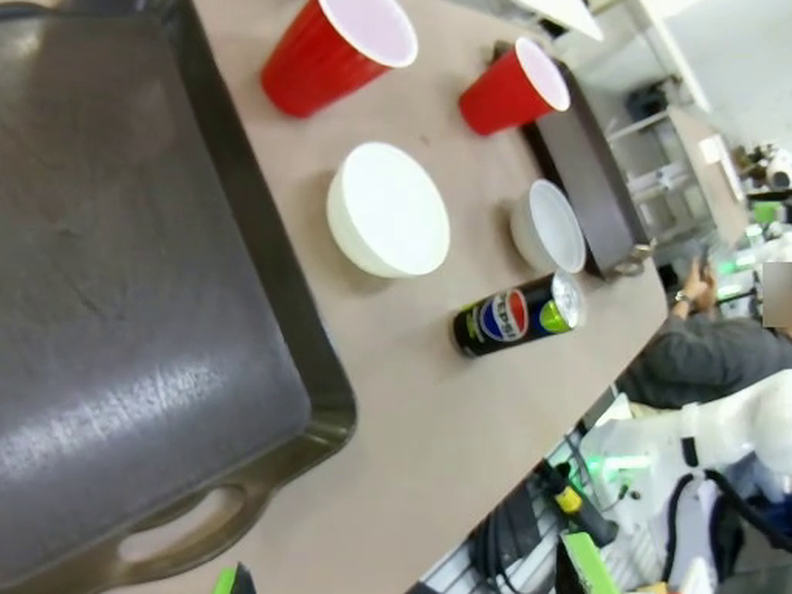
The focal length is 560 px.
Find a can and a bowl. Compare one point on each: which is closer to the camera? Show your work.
Can: pixel (543, 307), depth ≈ 43.0 cm
Bowl: pixel (546, 230), depth ≈ 61.3 cm
Compare the depths: 43.0 < 61.3
Closer to the camera: can
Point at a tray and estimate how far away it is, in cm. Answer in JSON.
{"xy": [109, 346], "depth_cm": 30.1}
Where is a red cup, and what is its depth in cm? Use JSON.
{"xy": [354, 34], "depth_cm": 36.5}
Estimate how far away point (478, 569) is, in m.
0.662
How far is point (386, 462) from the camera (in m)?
0.416
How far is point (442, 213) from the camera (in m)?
0.461
